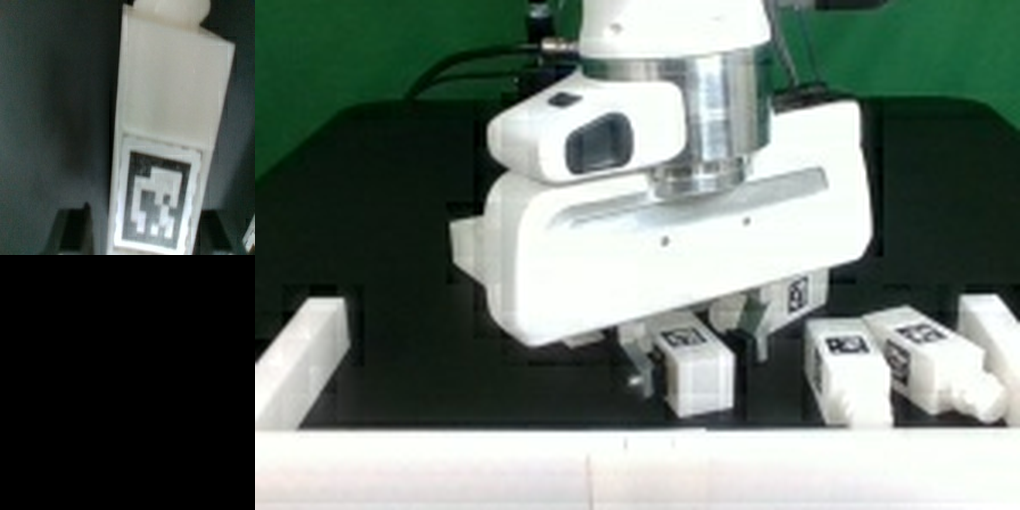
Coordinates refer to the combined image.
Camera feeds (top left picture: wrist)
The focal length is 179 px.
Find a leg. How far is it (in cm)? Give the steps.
Pixel: (165, 126)
Edge pixels: (116, 124), (217, 131)
Size in the image = sqrt((217 - 116)**2 + (131 - 124)**2) = 101 px
Real size ~ 3.0 cm
Distance from the camera = focal length * real size / size in the image = 179 * 3.0 / 101 = 5.3 cm
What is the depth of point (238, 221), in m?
0.101
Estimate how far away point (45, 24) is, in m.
0.074
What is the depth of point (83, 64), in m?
0.079
